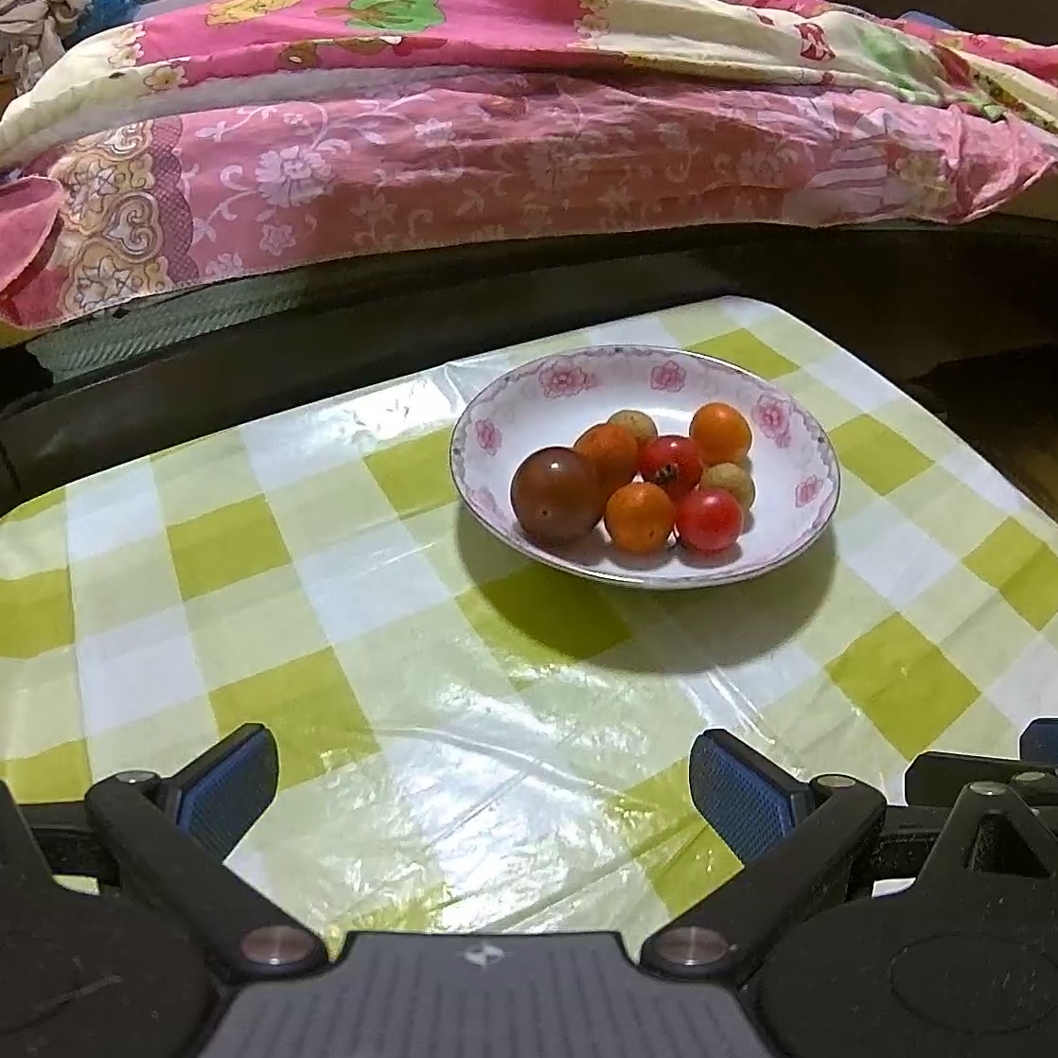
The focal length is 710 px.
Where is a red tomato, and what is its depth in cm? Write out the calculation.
Position in the image: (711, 519)
Opposite edges: (709, 488), (709, 552)
Span in pixels = 552 - 488 = 64 px
Actual span ≈ 2.7 cm
Distance from the camera = focal length * actual span / span in pixels = 710 * 2.7 / 64 = 30.0 cm
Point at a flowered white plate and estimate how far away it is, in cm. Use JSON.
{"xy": [548, 399], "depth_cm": 37.1}
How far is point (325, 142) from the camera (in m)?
0.35
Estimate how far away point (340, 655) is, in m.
0.28
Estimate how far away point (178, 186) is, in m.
0.33
